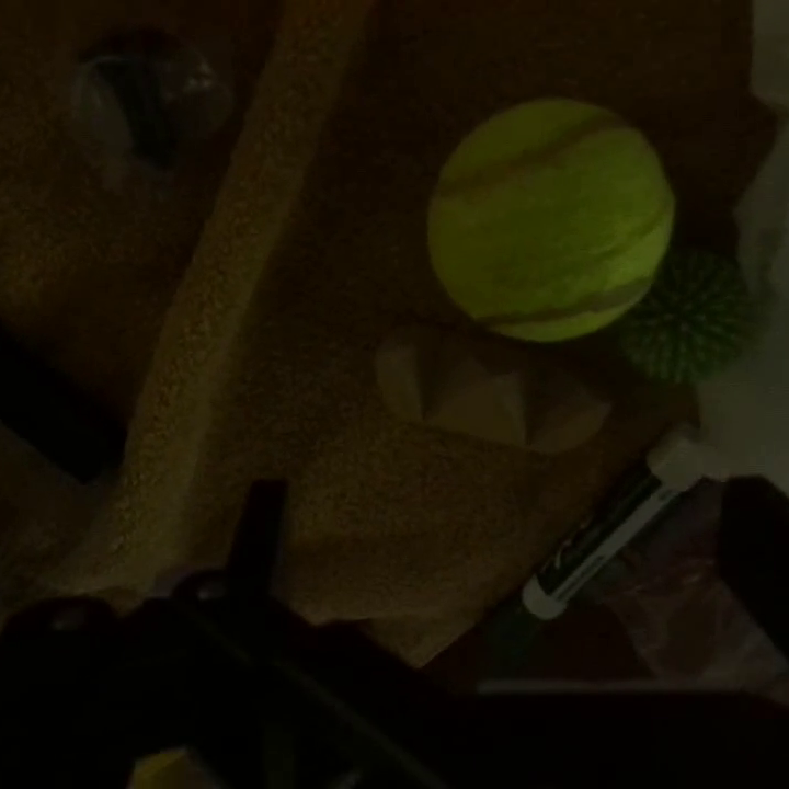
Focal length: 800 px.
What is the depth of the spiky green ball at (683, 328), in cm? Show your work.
Physical span ≈ 3.9 cm
Edges: (649, 376), (734, 261)
Span in pixels = sqrt((734 - 649)^2 + (376 - 261)^2) = 143 px
Distance from the camera = focal length * physical span / span in pixels = 800 * 3.9 / 143 = 21.8 cm
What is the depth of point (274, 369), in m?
0.28
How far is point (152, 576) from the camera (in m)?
0.31
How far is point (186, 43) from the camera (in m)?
0.23
